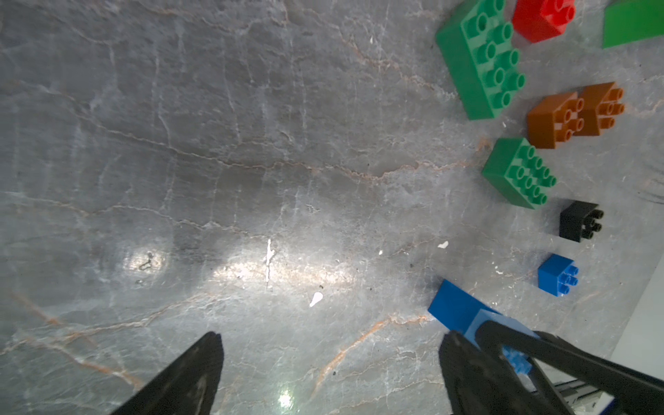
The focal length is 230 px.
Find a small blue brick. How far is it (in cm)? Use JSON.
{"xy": [556, 273], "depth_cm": 26.2}
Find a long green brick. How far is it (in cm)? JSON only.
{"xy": [473, 39], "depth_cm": 13.4}
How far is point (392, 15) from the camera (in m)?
0.131
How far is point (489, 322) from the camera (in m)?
0.153
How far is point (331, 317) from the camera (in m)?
0.167
